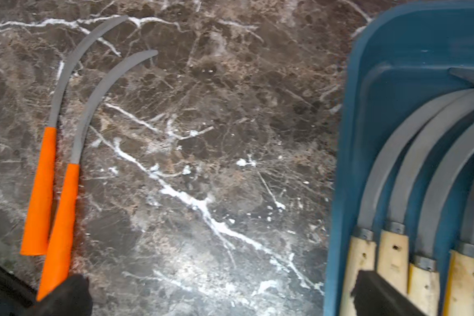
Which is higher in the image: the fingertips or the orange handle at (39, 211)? the orange handle at (39, 211)
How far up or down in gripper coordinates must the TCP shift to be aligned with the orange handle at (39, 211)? down 14.0 centimetres
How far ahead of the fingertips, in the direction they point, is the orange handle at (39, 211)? 19.1 centimetres
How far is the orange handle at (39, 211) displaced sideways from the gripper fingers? left 22.2 centimetres
